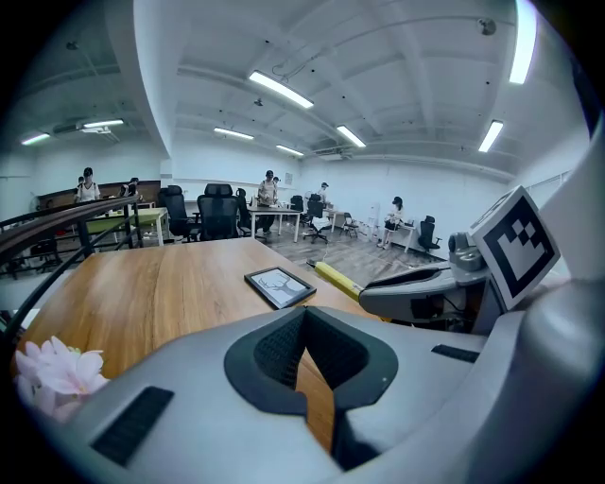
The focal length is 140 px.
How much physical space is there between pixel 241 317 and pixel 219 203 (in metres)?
1.733

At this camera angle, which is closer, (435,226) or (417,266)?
(417,266)

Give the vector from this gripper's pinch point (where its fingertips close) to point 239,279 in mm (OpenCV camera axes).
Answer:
(-231, 89, 361)

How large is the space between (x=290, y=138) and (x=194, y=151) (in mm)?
3571

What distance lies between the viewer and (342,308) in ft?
1.275

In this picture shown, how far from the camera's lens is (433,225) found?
10.617 ft

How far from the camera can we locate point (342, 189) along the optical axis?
5.298 metres

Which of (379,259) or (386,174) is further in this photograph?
(386,174)

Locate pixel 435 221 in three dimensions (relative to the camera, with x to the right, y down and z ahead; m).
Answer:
(3.923, -0.521, 3.318)

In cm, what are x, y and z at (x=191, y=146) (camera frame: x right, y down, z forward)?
(-373.3, -310.1, 356.1)

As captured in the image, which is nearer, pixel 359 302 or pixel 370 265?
pixel 359 302

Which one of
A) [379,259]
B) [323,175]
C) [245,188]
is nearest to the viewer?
[379,259]

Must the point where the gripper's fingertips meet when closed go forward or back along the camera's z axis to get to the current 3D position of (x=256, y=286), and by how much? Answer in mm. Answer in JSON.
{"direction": "forward", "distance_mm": 313}

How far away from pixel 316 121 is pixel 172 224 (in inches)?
171.33

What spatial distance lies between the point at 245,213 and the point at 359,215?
12.930 feet

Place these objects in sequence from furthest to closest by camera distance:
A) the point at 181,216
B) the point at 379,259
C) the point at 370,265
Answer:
the point at 379,259
the point at 370,265
the point at 181,216

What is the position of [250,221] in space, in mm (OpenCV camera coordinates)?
(-1066, -356, 2776)

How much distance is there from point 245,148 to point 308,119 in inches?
111.40

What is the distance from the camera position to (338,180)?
5364 millimetres

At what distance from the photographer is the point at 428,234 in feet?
10.963

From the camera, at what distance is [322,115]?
3.444 m

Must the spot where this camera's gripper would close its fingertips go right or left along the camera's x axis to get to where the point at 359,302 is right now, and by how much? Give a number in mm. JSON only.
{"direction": "right", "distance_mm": 58}

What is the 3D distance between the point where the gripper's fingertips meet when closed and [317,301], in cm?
33.6

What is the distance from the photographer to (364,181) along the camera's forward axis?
4.717 metres

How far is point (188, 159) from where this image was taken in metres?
3.644

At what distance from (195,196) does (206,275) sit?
208.71 inches

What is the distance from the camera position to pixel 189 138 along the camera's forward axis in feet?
11.201
